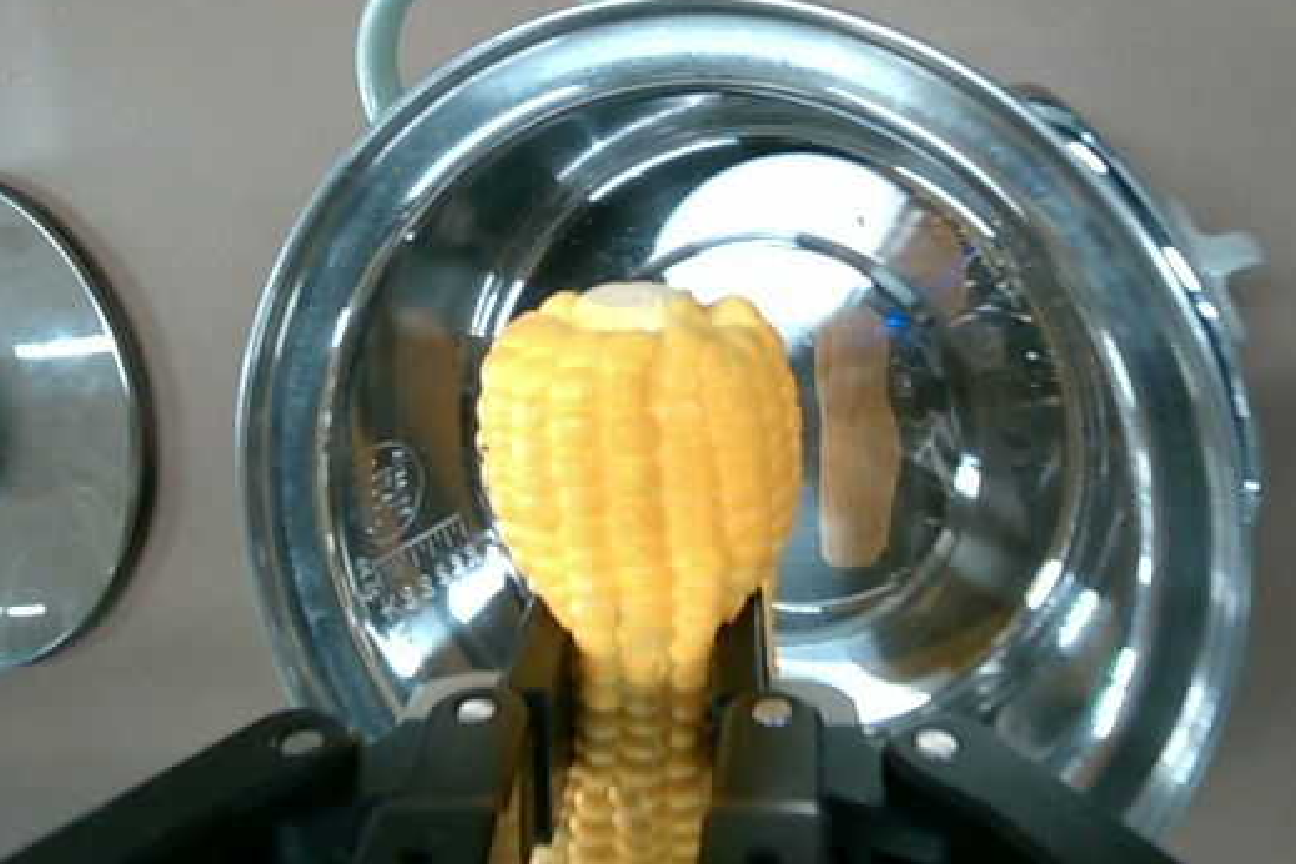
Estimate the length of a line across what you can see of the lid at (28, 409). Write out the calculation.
Real size ≈ 21.4 cm
Edge pixels: (28, 203), (28, 660)
Size in the image = 660 - 203 = 457 px
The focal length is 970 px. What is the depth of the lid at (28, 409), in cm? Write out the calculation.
Depth = focal length * real size / size in the image = 970 * 21.4 / 457 = 45.4 cm
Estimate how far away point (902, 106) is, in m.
0.204
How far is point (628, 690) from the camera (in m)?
0.139
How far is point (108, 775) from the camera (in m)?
0.451
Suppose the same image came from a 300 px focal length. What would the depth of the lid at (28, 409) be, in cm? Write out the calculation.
Depth = focal length * real size / size in the image = 300 * 21.4 / 457 = 14.0 cm
